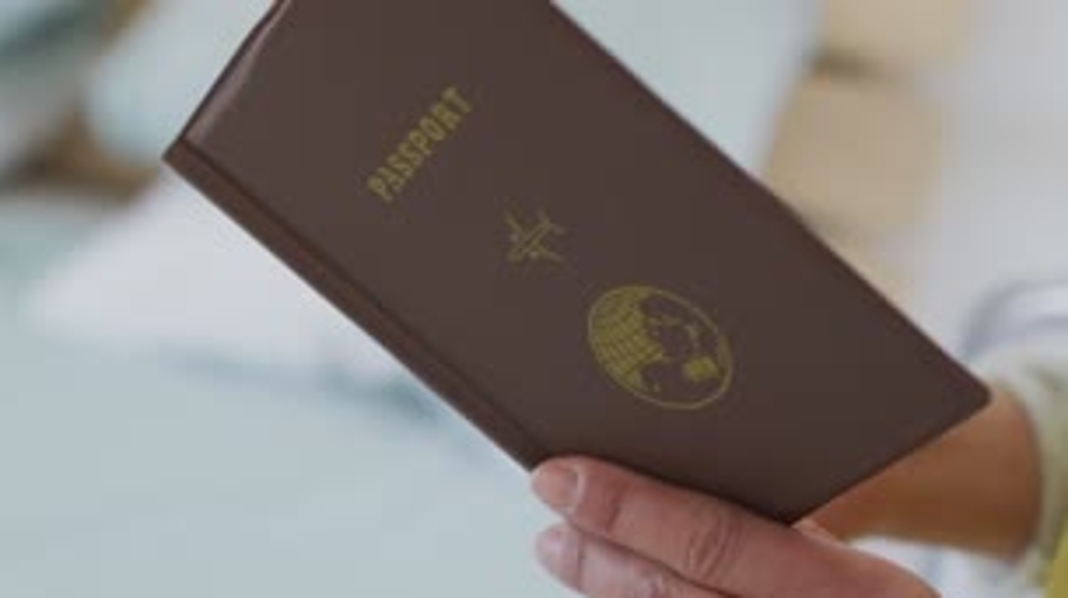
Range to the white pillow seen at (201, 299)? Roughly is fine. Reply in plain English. 2.8 m from the camera.
